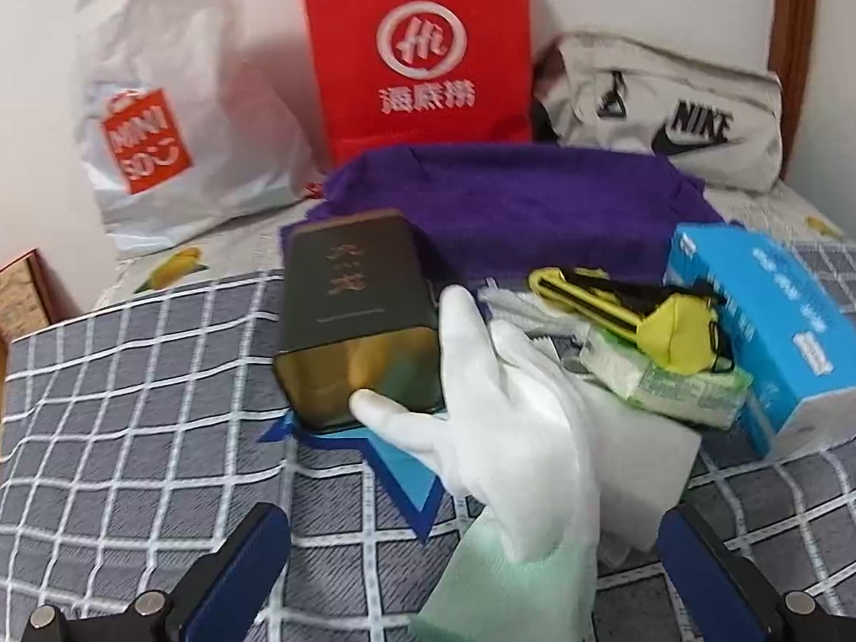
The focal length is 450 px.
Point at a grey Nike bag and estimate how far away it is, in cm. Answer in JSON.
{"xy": [609, 90], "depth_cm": 40.9}
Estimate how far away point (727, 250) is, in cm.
24.4
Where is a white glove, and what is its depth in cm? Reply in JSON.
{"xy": [508, 444], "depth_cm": 15.8}
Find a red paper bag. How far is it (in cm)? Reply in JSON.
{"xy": [419, 31], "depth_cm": 34.1}
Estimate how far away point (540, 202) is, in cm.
39.5
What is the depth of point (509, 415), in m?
0.17
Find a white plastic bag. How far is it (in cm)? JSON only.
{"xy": [189, 142], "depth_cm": 29.9}
